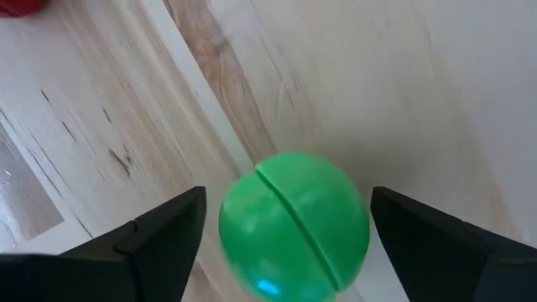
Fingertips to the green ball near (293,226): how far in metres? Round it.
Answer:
0.03 m
